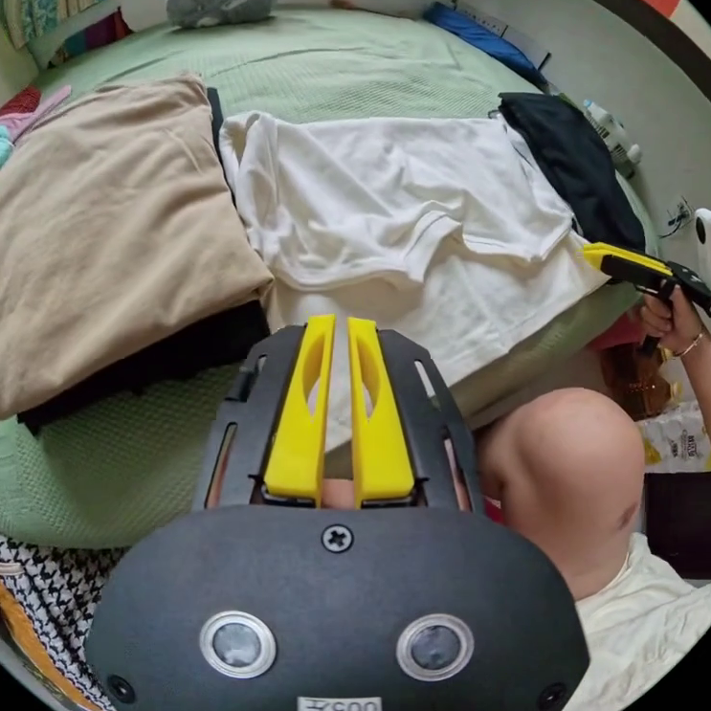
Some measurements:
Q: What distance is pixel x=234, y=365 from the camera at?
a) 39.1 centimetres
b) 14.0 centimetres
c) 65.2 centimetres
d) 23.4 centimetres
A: d
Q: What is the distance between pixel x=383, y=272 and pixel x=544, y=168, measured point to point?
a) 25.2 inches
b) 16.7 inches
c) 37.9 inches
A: b
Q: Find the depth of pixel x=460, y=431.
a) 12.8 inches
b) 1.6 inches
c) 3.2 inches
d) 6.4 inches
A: c
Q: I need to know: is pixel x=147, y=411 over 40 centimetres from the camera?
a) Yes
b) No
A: b
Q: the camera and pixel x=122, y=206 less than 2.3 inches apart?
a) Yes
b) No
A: b
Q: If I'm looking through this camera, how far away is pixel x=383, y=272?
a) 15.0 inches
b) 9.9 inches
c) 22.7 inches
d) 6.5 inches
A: b
